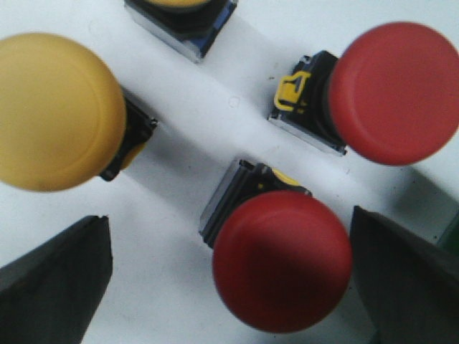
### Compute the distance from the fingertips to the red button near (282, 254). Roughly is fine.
3 centimeters

